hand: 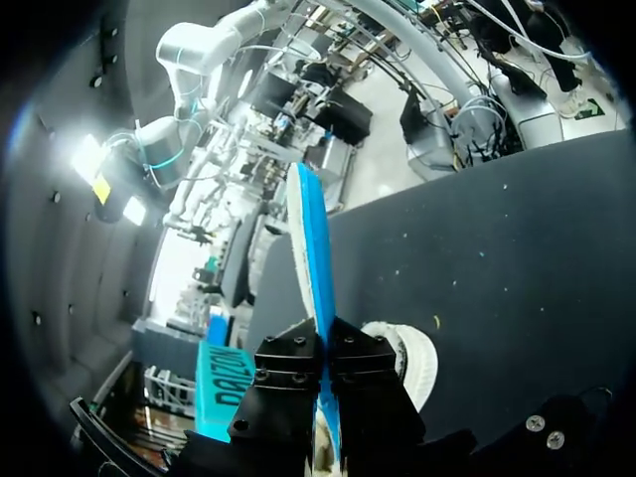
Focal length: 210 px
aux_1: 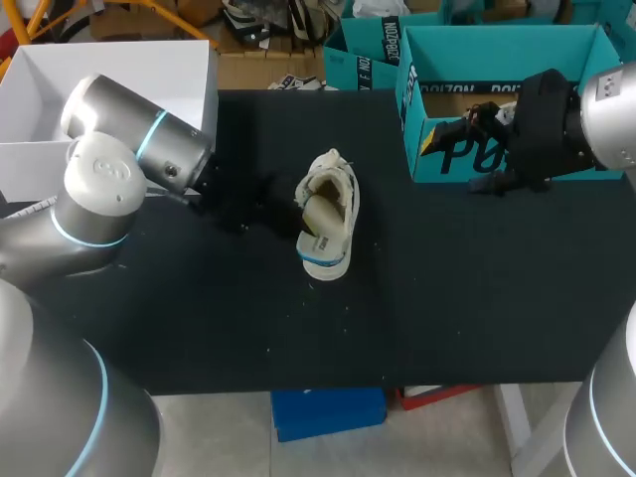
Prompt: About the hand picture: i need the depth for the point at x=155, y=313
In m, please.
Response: I'd say 3.72 m.

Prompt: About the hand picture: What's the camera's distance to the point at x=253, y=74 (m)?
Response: 3.93 m or so.

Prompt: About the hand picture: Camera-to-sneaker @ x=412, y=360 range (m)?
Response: I'd estimate 0.13 m.

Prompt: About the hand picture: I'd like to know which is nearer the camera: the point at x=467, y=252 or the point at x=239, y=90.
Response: That would be the point at x=467, y=252.

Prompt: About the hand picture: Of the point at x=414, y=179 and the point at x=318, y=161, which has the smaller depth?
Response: The point at x=414, y=179 is closer.

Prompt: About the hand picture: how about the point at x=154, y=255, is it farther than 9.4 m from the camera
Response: no

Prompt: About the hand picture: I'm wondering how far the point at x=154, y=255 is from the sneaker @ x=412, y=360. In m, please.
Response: Best guess: 5.57 m.

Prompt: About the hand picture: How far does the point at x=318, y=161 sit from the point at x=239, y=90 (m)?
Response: About 4.52 m.

